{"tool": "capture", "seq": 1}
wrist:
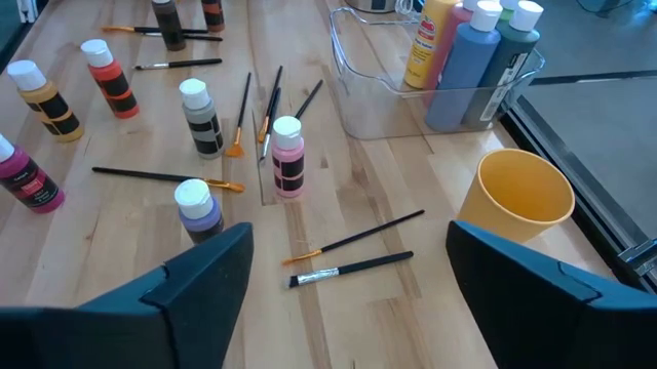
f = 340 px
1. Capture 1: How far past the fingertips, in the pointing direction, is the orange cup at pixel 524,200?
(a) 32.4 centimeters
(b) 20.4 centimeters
b
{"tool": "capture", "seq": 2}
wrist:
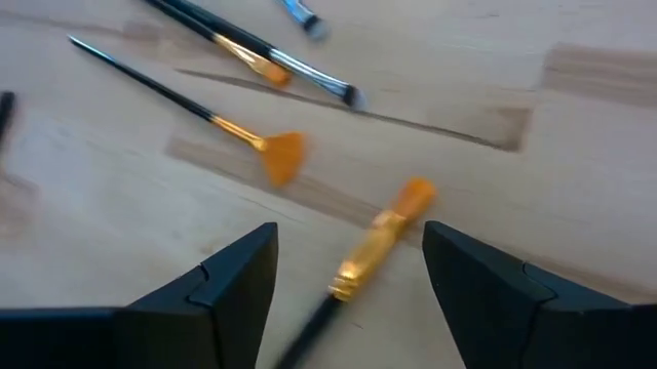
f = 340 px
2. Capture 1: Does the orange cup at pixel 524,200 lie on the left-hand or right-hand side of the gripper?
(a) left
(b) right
b
